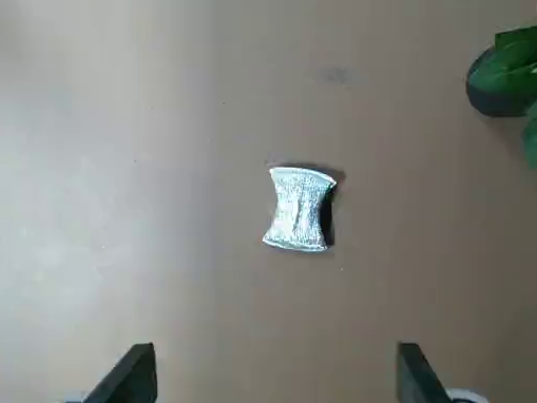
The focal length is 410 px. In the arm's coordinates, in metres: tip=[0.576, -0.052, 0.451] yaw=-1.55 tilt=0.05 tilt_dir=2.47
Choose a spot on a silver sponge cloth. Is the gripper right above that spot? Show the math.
Silver sponge cloth: pixel (301, 211)
Going straight down, the gripper lands at: (306, 196)
Offset right in the image ≈ -0.006 m
Offset up in the image ≈ -0.021 m
Image right, in the arm's axes = (cos(yaw), sin(yaw)) = (cos(-1.55), sin(-1.55)) = (0.021, -1.000)
Image up, in the arm's axes = (-sin(yaw), cos(yaw)) = (1.000, 0.021)
Move = offset right · image right + offset up · image up = -0.006 · (0.021, -1.000) + (-0.021) · (1.000, 0.021) = (-0.021, 0.006) m
Goal = tip + move = (0.576, -0.052) + (-0.021, 0.006) = (0.555, -0.046) m
Length of the move = √((-0.021)² + 0.006²) = 0.022 m
Lined up (within 0.02 m)? 0.022 ≥ 0.02, so no
